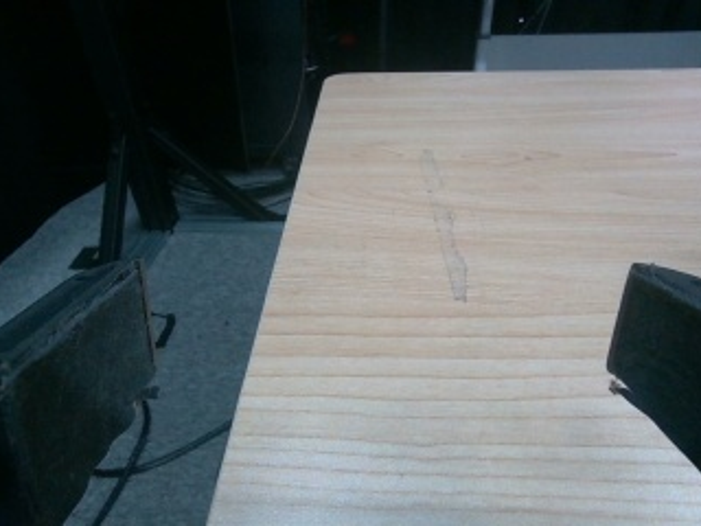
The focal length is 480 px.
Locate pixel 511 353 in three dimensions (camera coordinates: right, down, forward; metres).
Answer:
(0.061, 0.034, 0.181)

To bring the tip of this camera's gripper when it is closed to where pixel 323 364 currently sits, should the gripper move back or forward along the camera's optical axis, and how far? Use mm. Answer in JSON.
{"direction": "forward", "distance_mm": 65}

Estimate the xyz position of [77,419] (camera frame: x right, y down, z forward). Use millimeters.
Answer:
(-40, 23, 68)

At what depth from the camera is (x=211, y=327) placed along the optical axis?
1.07 meters

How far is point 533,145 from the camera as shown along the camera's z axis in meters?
0.32

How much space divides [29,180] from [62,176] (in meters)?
0.11

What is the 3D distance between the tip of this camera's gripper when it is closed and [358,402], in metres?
0.07

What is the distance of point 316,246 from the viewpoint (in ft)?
0.78

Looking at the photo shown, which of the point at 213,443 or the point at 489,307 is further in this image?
the point at 213,443

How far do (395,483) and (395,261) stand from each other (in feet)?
0.35

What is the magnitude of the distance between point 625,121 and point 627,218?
14.2 cm

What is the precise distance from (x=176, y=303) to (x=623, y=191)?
1.05m

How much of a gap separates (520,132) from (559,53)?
1052mm

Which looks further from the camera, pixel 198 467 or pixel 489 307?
pixel 198 467

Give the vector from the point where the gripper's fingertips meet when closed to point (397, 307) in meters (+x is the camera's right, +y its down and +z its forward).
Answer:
(0.013, 0.012, 0.088)

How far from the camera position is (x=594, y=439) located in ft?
0.50

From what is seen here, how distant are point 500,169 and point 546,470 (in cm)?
19.5

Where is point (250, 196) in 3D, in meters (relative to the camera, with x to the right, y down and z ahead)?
(-0.303, -0.203, 1.429)

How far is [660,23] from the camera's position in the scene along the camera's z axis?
117.2cm

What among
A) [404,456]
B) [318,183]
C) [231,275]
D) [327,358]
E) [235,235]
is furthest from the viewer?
[235,235]

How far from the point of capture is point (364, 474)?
0.14 meters

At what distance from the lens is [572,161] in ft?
0.99

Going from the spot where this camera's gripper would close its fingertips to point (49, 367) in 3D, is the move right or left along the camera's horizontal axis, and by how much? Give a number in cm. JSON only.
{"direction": "left", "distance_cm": 4.7}

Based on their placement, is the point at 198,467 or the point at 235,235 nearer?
the point at 198,467

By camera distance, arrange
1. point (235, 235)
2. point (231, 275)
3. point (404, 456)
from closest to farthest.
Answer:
point (404, 456) → point (231, 275) → point (235, 235)

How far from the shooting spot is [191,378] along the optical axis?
0.96 m

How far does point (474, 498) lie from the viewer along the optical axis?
0.14 m
